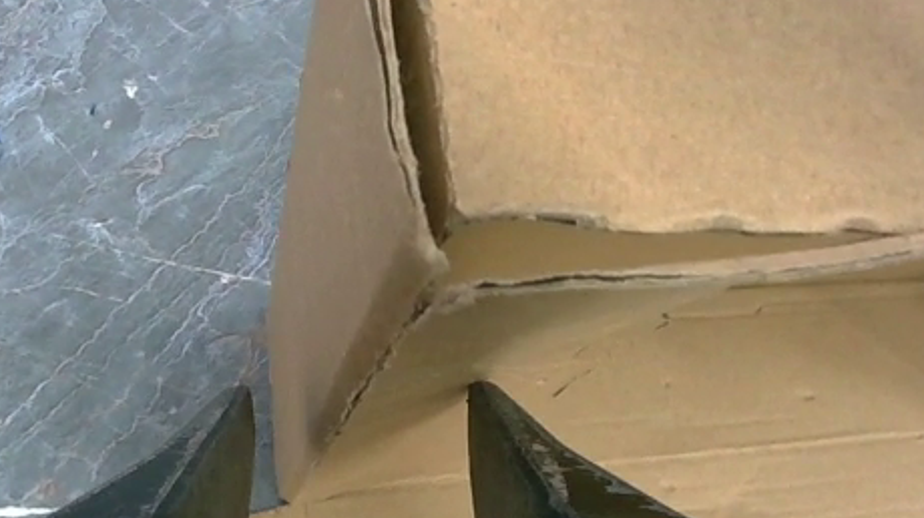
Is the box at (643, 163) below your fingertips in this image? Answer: no
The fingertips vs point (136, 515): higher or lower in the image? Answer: higher
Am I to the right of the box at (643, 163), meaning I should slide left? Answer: no
